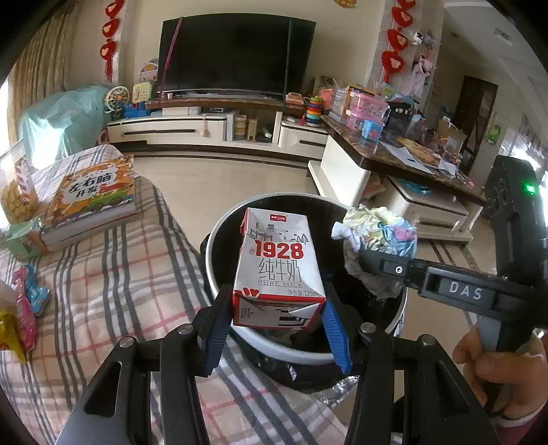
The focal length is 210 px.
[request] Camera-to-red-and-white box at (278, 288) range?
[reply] 10.1 cm
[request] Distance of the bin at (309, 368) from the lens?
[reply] 12.8 cm
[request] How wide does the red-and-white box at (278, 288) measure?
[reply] 4.3 cm
